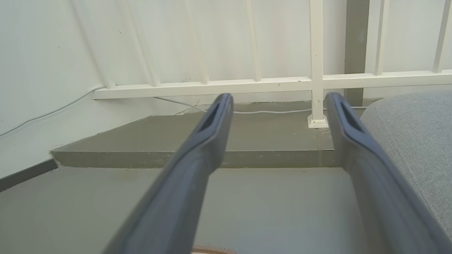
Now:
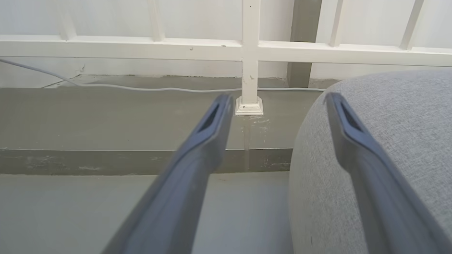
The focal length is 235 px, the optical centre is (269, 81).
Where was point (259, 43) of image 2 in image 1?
[323, 77]
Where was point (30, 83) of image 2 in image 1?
[169, 112]
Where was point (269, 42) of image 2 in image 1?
[330, 76]
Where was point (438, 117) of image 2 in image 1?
[420, 114]
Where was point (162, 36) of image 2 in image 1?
[260, 77]
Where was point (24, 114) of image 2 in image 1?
[174, 131]
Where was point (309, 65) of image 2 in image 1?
[361, 89]
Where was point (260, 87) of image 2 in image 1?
[323, 107]
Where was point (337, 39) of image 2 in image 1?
[379, 69]
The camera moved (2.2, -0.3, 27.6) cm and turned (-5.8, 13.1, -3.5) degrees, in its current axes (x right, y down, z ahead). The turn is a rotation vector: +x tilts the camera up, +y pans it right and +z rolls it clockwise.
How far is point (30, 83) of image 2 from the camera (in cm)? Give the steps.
In image 1: (169, 112)
Lens distortion: too large to triangulate
Depth: about 68.7 cm
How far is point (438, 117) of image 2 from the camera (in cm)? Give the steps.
In image 1: (420, 114)
Lens distortion: small
Corrected for the turn = (420, 114) rotated by (5.8, -13.1, 3.5) degrees = (350, 94)
Disparity in x = 350 - 438 = -88 px
Pixels from centre = 350 - 269 = 81 px
Depth = (focal length * move right - pixels from centre * move ahead) / disparity = (235 * 2.2 - 81 * 27.6) / (-88) = (517 - 2235.6) / (-88) = -1718.6 / (-88) = 19.5 cm
